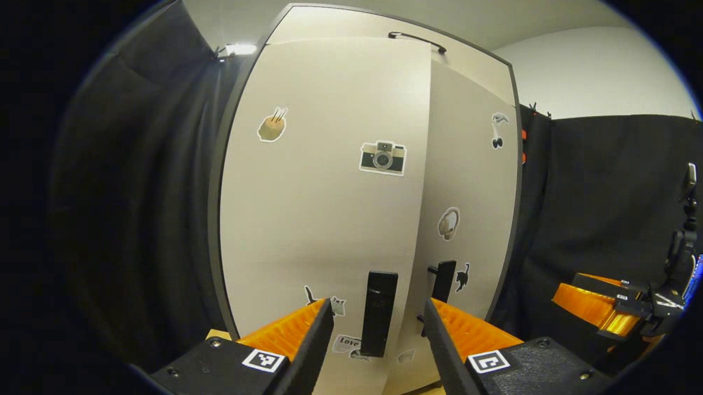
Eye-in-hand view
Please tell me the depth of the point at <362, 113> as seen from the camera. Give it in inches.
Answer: 8.9
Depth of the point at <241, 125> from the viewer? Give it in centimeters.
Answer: 23.3
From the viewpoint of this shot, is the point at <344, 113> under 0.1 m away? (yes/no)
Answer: No
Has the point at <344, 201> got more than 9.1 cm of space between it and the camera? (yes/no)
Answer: Yes
